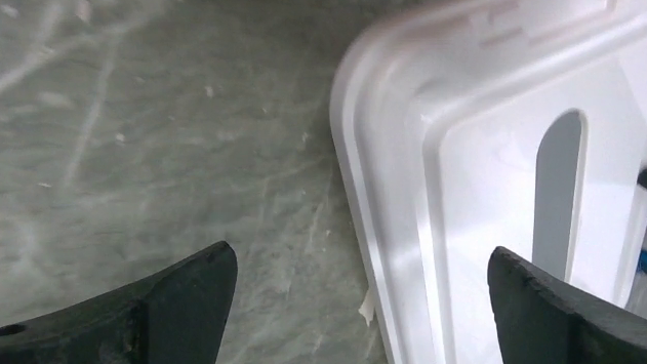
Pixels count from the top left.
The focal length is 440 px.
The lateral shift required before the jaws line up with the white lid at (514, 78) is 6 cm to the right.
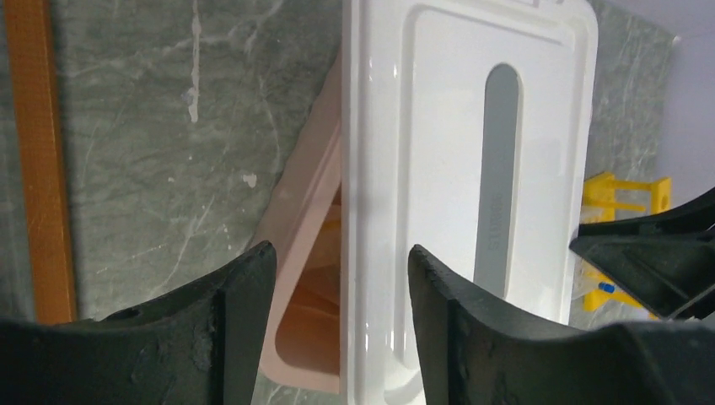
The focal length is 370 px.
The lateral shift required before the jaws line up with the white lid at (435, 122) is 5 cm to the right.
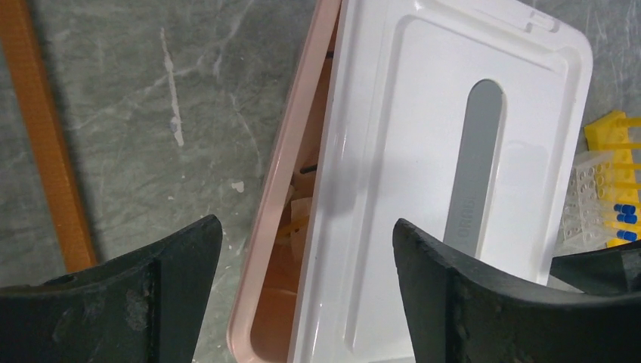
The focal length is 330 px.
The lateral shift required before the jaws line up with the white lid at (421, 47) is 7 cm to the right.
